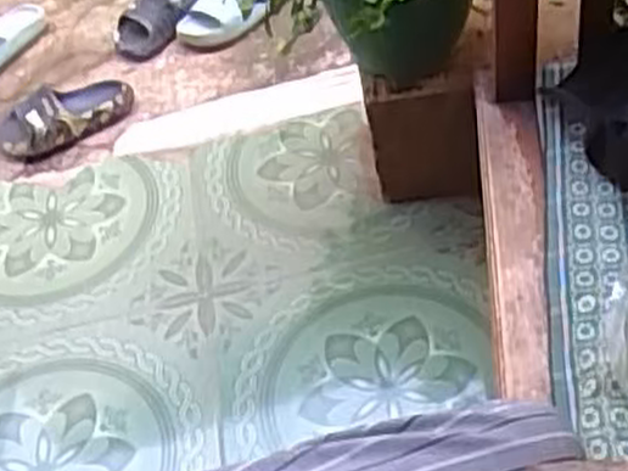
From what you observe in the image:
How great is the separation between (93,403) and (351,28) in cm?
53.7

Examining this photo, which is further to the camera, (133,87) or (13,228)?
(133,87)

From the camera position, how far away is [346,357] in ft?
3.84

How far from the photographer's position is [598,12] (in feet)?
3.26

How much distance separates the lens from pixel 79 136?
5.454 feet

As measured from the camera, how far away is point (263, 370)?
119.5cm

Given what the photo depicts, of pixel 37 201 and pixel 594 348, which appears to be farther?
pixel 37 201

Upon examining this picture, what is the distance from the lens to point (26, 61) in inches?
73.69

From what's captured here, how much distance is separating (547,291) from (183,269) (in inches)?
23.41

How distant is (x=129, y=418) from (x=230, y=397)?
0.12 meters

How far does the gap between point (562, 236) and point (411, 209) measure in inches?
17.54

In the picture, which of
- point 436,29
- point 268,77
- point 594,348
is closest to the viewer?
point 594,348

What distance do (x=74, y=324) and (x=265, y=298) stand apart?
0.24 meters

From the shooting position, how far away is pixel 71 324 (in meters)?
1.26

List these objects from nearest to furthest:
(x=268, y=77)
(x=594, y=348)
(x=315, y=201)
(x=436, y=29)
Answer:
(x=594, y=348) < (x=436, y=29) < (x=315, y=201) < (x=268, y=77)

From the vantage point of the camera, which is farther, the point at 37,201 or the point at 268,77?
the point at 268,77

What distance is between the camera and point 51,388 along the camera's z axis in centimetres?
120.4

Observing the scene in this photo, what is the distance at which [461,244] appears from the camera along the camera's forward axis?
4.128ft

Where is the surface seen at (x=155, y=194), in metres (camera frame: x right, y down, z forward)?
(-0.227, -0.060, 1.403)

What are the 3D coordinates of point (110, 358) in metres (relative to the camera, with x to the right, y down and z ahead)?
(-0.252, 0.152, 1.227)

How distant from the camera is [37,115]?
1.65 m

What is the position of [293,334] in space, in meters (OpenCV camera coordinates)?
(-0.025, 0.123, 1.218)

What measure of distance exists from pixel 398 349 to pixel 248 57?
0.77 m
